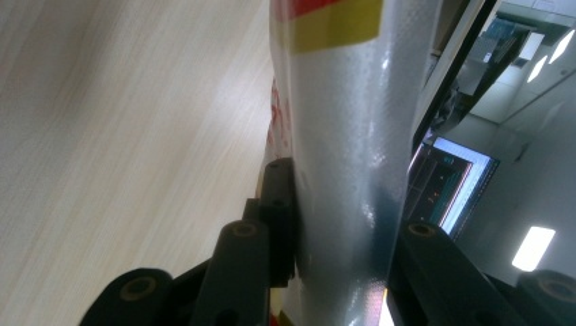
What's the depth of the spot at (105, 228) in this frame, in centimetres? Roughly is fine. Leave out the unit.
23
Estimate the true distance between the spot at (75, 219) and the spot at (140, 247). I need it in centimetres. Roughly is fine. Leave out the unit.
9
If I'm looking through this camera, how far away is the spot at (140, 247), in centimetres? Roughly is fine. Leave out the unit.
28
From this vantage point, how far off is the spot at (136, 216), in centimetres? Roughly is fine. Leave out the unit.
26
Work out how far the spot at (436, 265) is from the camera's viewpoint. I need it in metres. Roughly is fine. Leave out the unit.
0.06
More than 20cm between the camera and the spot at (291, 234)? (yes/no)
No
